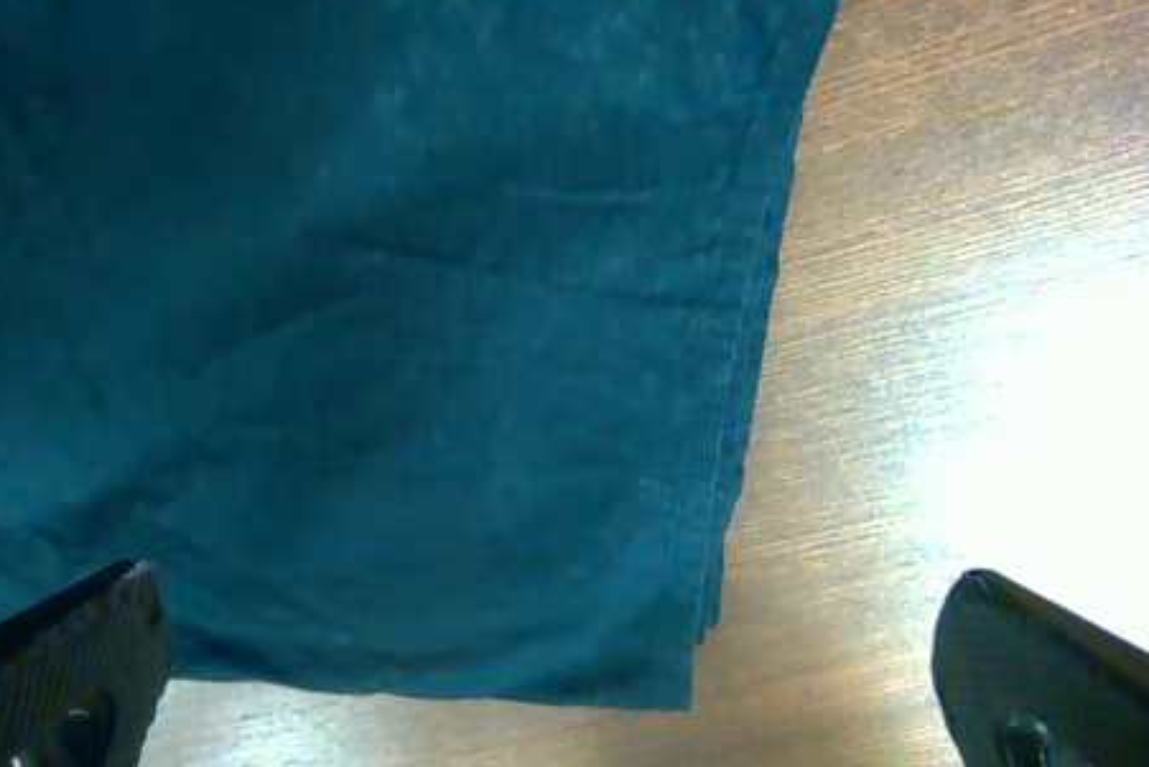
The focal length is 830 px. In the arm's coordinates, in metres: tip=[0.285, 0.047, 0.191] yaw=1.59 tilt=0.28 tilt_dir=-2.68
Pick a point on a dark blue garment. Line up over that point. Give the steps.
Dark blue garment: at (266, 146)
Spot straight below the gripper: (621, 304)
Error right in the picture ≈ -0.122 m
Error up in the picture ≈ 0.053 m
Picture right, in the arm's axes = (cos(yaw), sin(yaw)) = (cos(1.59), sin(1.59)) = (-0.019, 1.000)
Picture up, in the arm's axes = (-sin(yaw), cos(yaw)) = (-1.000, -0.019)
Move = error right · picture right + error up · picture up = -0.122 · (-0.019, 1.000) + 0.053 · (-1.000, -0.019) = (-0.051, -0.123) m
Goal = tip + move = (0.285, 0.047) + (-0.051, -0.123) = (0.234, -0.076) m
Length of the move = √((-0.051)² + (-0.123)²) = 0.133 m
Lined up to begin with (within 0.02 m)? 0.133 ≥ 0.02, so no
